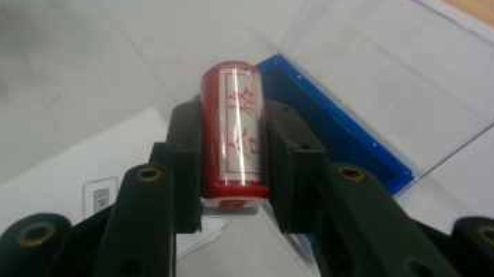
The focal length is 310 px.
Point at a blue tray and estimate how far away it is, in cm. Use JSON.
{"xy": [333, 128], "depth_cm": 21.3}
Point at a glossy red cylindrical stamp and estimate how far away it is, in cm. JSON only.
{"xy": [233, 132], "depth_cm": 8.9}
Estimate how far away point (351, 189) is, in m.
0.064
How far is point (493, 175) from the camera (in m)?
0.208
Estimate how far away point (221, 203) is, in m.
0.088
